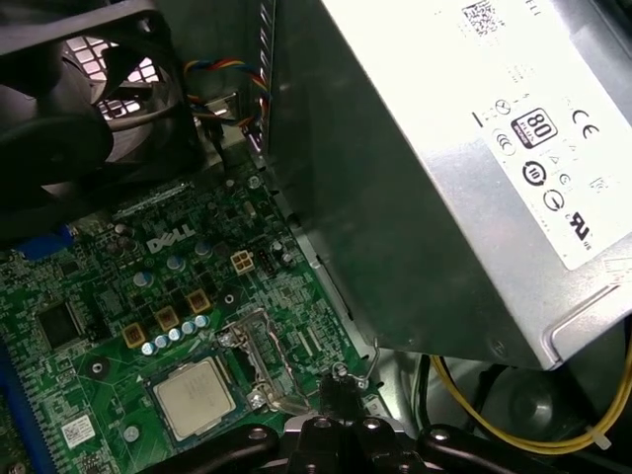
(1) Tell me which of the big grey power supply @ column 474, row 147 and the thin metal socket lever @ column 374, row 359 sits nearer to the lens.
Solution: big grey power supply
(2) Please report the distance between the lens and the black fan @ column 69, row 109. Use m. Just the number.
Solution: 0.120
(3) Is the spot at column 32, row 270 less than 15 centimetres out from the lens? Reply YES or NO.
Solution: NO
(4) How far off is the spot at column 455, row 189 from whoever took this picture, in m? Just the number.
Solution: 0.096
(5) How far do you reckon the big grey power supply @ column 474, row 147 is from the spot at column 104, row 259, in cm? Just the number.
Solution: 19.9
